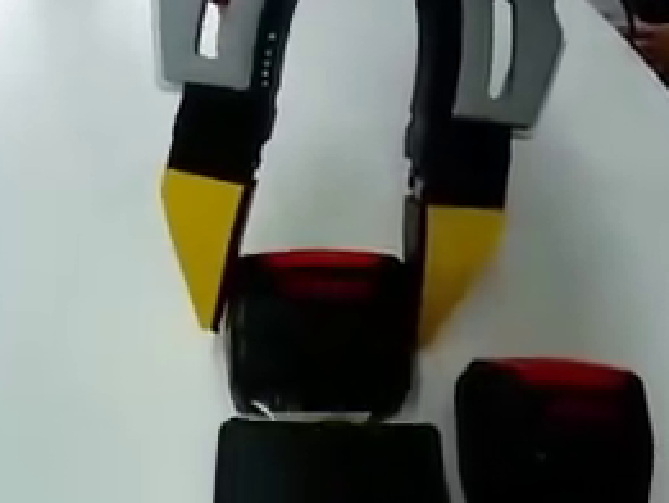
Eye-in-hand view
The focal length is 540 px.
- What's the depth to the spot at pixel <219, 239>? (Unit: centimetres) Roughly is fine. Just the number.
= 15
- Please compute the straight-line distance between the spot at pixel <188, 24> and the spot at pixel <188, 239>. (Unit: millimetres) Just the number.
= 60
